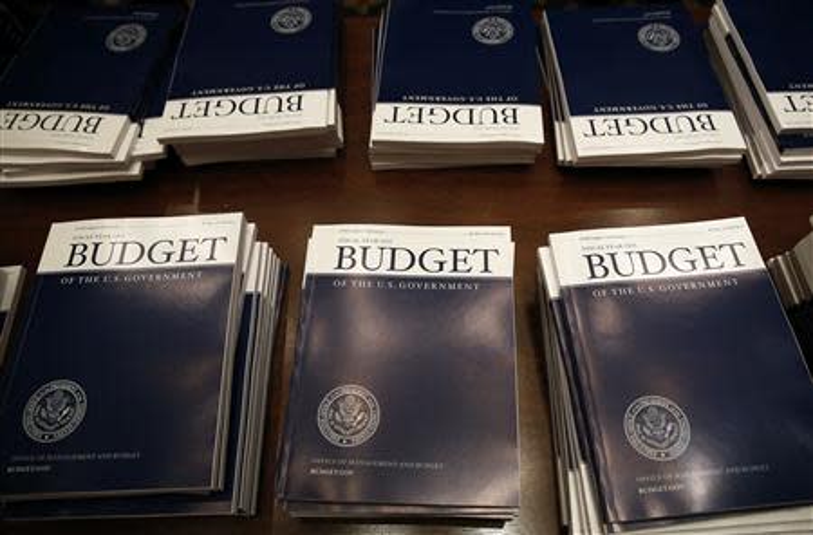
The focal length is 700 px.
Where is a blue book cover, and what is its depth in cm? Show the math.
Pixel: (403, 373)
Edge pixels: (396, 506), (414, 235)
Apparent span = √((414 - 396)² + (506 - 235)²) = 272 px
Physical span ≈ 19.0 cm
Depth = focal length × physical span / apparent span = 700 × 19.0 / 272 = 48.9 cm
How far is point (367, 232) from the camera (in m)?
0.551
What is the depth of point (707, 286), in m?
0.509
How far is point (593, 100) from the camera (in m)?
0.622
